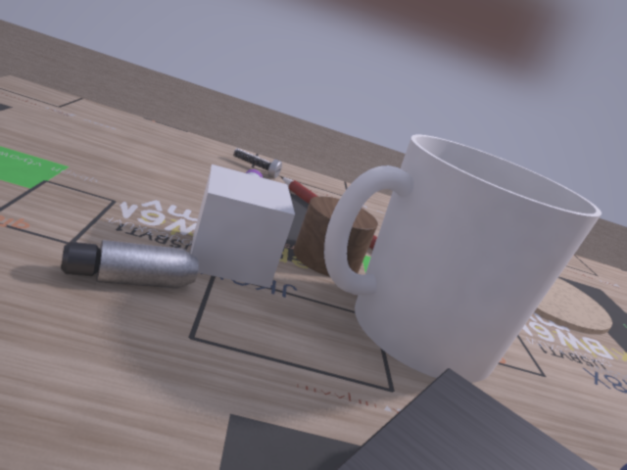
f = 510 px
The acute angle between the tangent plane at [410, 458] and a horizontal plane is 0°.
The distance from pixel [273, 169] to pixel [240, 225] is 17.6 cm.
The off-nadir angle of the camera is 68°.
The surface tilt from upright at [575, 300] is 90°.
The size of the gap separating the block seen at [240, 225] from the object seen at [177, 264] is 0.8 cm.
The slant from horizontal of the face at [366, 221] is 0°.
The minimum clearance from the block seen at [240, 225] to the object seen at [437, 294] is 2.1 cm.
